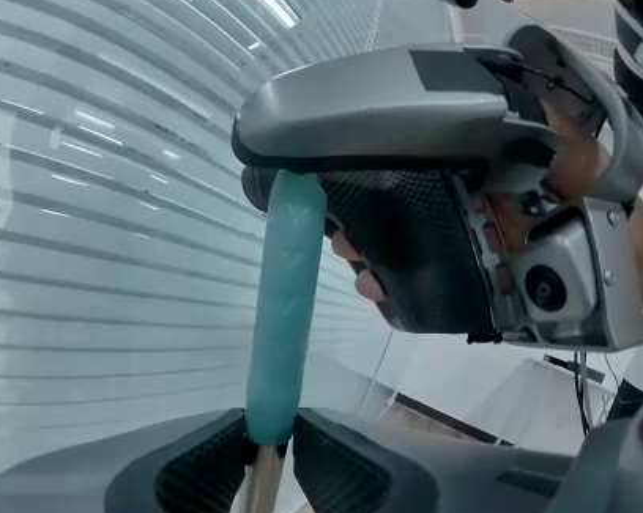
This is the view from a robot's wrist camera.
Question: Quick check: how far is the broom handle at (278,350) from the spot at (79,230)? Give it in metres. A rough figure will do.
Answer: 0.14 m

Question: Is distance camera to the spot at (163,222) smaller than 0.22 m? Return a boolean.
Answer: True

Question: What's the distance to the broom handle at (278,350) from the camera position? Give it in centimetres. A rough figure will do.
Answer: 8 cm

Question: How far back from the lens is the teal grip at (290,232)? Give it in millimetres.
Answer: 84 mm

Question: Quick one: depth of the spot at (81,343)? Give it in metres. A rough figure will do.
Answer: 0.10 m

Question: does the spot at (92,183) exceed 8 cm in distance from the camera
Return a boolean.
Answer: True

